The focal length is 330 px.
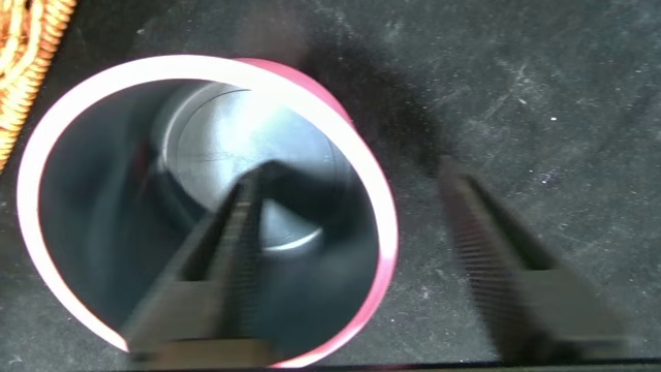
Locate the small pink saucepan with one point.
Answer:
(341, 123)

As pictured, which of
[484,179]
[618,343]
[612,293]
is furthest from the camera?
[612,293]

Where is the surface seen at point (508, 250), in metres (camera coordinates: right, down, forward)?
(0.046, 0.016, 0.082)

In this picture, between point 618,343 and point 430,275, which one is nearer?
point 618,343

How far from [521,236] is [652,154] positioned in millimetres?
76

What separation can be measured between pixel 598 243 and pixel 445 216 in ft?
0.211

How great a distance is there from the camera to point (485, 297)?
8.8 cm

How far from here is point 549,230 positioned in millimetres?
128

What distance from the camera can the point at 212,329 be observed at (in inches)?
2.52

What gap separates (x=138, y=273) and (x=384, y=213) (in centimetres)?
7.7

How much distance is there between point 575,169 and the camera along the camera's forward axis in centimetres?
11.8

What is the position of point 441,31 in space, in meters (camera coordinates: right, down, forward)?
(0.035, -0.046, 0.100)

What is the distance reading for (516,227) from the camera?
0.285ft

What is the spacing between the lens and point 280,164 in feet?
0.384

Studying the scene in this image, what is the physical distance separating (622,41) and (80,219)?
6.55 inches

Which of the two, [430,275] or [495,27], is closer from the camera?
[495,27]

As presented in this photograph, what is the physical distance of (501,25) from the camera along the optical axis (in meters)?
0.100

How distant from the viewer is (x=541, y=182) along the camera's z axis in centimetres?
12.0
